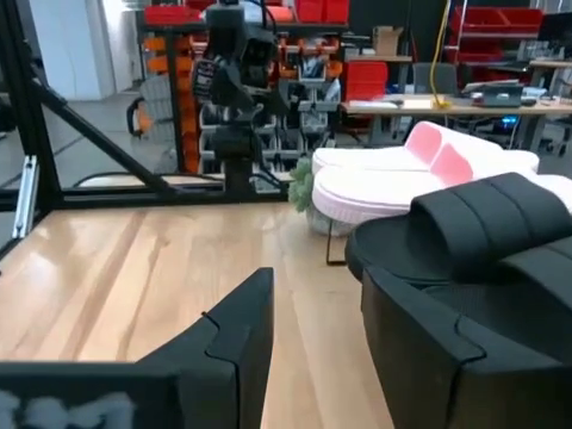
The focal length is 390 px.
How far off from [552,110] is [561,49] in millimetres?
2170

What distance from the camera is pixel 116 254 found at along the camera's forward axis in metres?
0.579

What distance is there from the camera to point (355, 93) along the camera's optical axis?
2.456 m

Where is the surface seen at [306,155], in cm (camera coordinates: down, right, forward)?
(-36.2, 12.6, 237.5)

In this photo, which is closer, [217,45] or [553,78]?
[217,45]

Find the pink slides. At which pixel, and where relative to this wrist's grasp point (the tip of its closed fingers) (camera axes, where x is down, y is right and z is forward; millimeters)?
[429, 157], offset (-81, 148, 314)

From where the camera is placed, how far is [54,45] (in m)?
4.772

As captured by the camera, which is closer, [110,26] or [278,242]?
[278,242]

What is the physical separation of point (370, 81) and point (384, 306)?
258.4 cm

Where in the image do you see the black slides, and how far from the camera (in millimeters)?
(498, 215), 236 millimeters

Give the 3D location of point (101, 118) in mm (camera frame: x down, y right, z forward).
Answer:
(-1167, -2244, 4622)

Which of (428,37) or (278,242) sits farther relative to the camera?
(428,37)

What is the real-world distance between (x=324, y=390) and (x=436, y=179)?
228 mm

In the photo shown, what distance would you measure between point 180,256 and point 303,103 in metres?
1.775

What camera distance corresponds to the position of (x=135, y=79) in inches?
213.22

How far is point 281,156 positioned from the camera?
2.346m

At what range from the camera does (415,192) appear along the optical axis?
345mm

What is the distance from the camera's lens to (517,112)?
2.318m

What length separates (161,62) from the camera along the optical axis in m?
2.457
